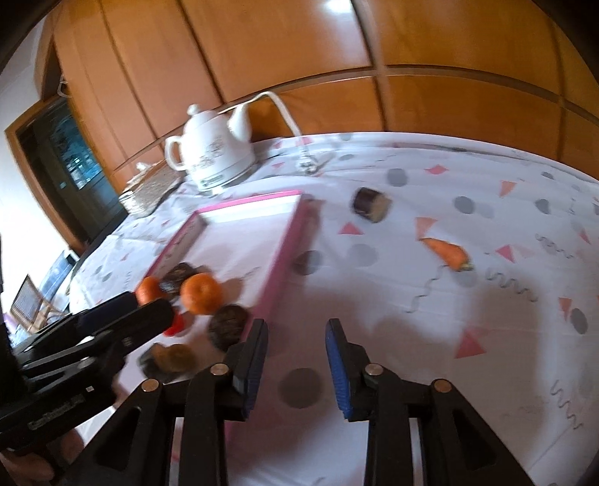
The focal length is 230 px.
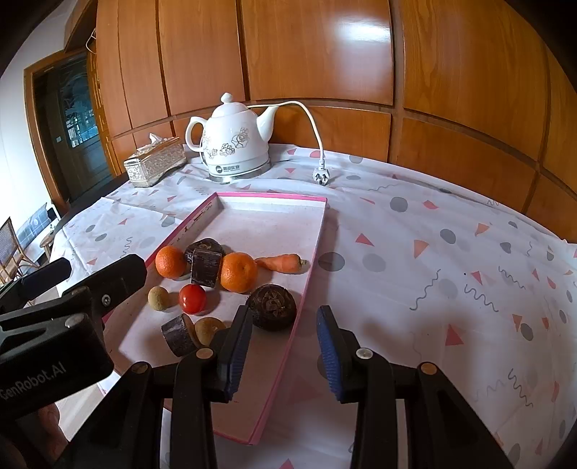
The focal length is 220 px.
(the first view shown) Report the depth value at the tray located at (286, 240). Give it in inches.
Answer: 8.8 in
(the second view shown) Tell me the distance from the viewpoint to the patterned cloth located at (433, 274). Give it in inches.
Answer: 9.1 in
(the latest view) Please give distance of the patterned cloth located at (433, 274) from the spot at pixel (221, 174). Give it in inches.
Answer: 17.3 in
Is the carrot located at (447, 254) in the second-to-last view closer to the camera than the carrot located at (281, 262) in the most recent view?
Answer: yes
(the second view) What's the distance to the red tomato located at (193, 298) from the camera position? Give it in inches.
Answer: 7.7 in
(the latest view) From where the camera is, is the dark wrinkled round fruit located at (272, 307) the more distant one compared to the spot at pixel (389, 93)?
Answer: no
